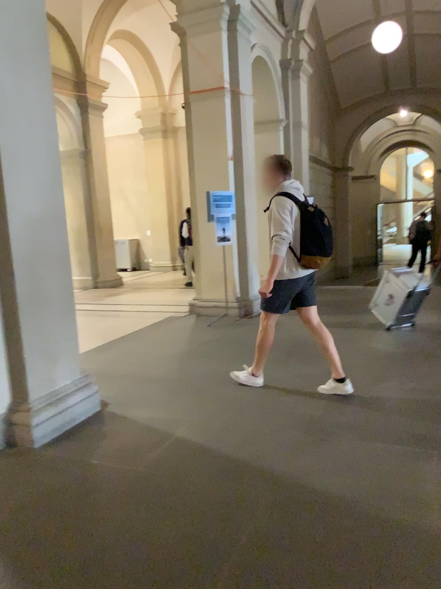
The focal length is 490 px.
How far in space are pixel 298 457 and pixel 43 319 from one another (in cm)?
194

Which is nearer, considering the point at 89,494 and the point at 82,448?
the point at 89,494

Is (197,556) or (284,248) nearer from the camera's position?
(197,556)

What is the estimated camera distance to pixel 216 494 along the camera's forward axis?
254cm

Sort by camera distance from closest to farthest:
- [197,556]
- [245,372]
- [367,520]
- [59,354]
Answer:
[197,556], [367,520], [59,354], [245,372]

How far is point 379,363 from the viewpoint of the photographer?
14.9 feet

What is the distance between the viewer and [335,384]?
12.6 ft

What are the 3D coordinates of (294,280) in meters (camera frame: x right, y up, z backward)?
(0.56, 0.09, -3.76)

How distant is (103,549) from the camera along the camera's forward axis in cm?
215

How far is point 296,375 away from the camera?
4402mm

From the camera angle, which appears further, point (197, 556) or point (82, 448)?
point (82, 448)

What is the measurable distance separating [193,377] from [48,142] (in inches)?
90.8

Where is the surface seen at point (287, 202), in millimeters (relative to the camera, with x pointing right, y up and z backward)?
(499, 684, -3705)

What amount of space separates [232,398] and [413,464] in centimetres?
154

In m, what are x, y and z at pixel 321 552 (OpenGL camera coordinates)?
(0.42, -1.09, -2.06)

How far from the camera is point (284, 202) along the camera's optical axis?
371 centimetres

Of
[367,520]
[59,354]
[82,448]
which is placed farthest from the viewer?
[59,354]

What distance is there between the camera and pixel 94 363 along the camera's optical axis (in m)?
4.90

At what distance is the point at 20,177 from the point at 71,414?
5.44 ft

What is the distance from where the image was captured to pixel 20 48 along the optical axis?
3.17 m

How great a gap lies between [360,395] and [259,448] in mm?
1160

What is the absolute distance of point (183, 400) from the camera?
3896 millimetres

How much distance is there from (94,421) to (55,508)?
43.8 inches
